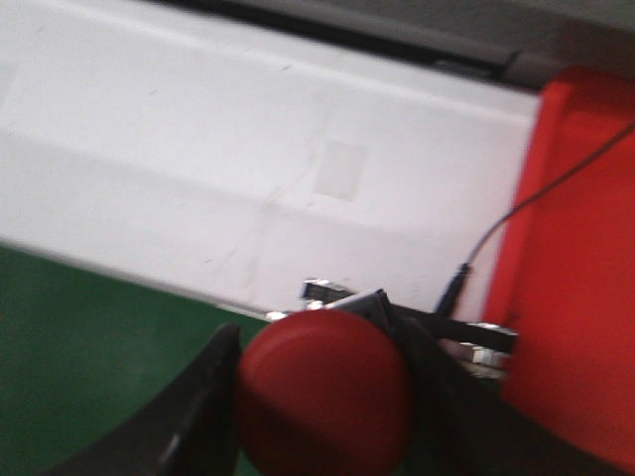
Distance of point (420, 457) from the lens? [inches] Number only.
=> 3.6
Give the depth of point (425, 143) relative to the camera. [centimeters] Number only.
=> 34.2
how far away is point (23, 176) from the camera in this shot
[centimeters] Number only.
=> 35.4
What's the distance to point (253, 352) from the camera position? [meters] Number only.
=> 0.097
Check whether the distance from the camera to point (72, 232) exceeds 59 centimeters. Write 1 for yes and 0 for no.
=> 0
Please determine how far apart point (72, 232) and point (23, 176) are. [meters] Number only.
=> 0.059
